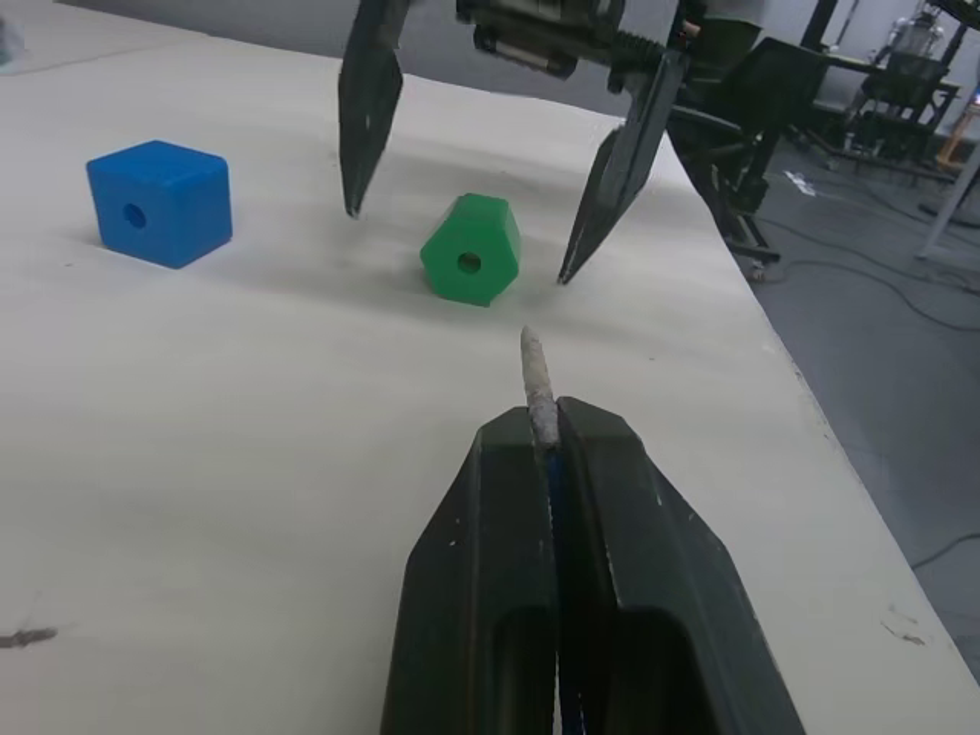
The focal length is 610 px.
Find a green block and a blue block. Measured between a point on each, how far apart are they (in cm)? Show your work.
Green block: at (470, 259), depth ≈ 20.0 cm
Blue block: at (161, 195), depth ≈ 17.6 cm
Offset across the image ≈ 9.2 cm
Depth offset = 20.0 − 17.6 = 2.4 cm
Distance = √(offset across the image² + depth offset²) = √(9.2² + 2.4²) = 9.5 cm
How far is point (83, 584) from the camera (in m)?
0.102
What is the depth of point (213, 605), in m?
0.103
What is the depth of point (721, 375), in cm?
19.3
